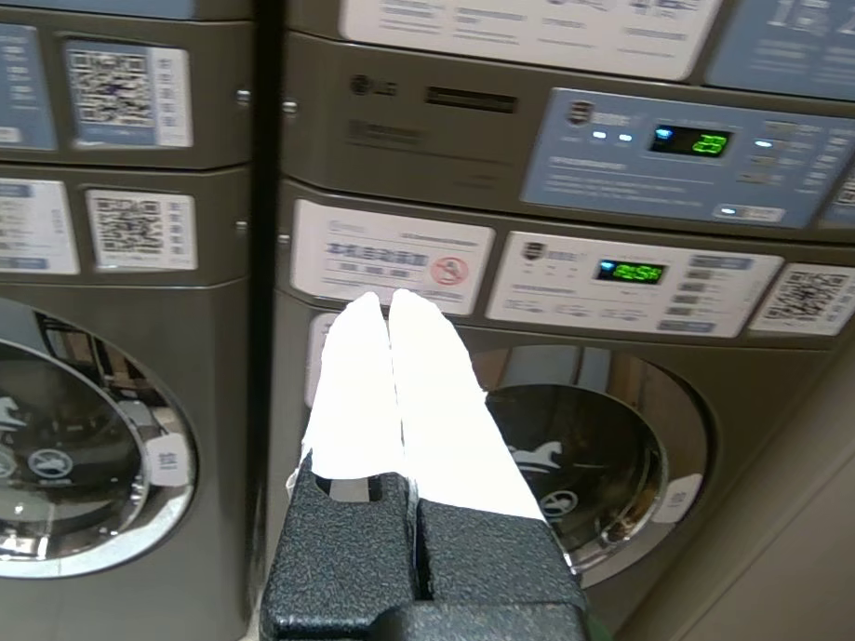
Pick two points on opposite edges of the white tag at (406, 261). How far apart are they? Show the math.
Real size: about 19.2 cm
Endpoints: (293, 245), (483, 273)
Size in the image = sqrt((483 - 293)^2 + (273 - 245)^2) = 192 px
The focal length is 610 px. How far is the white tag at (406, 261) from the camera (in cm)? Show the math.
Depth = focal length * real size / size in the image = 610 * 19.2 / 192 = 61.0 cm
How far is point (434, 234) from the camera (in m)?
0.583
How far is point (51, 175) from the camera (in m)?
0.562
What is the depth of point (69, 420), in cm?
77.5
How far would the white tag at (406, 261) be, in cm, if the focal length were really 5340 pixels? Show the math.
Depth = focal length * real size / size in the image = 5340 * 19.2 / 192 = 534.0 cm
